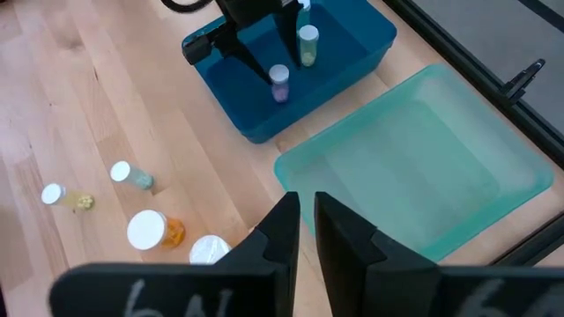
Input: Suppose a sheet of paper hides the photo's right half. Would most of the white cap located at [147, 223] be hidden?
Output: No.
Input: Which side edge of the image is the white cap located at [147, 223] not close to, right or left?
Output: Right.
